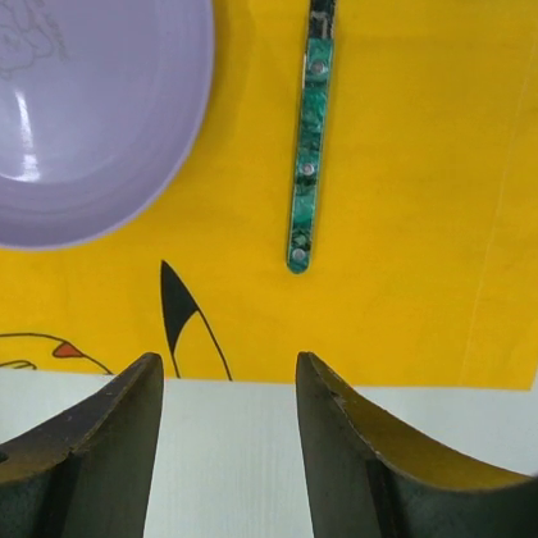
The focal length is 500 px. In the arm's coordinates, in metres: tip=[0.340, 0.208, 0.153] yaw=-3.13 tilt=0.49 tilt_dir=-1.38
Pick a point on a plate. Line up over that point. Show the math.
Plate: pixel (26, 110)
Going straight down, the gripper lands at: (254, 235)
Offset right in the picture: about -0.117 m
Offset up in the picture: about 0.062 m
Picture right, in the arm's axes = (cos(yaw), sin(yaw)) = (cos(-3.13), sin(-3.13)) = (-1.000, -0.012)
Picture up, in the arm's axes = (-sin(yaw), cos(yaw)) = (0.012, -1.000)
Move = offset right * picture right + offset up * picture up = -0.117 * (-1.000, -0.012) + 0.062 * (0.012, -1.000) = (0.118, -0.061) m
Goal = tip + move = (0.340, 0.208) + (0.118, -0.061) = (0.458, 0.147) m
Distance to move = sqrt(0.118^2 + (-0.061)^2) = 0.133 m
Lined up to begin with (within 0.02 m)? 0.133 >= 0.02, so no
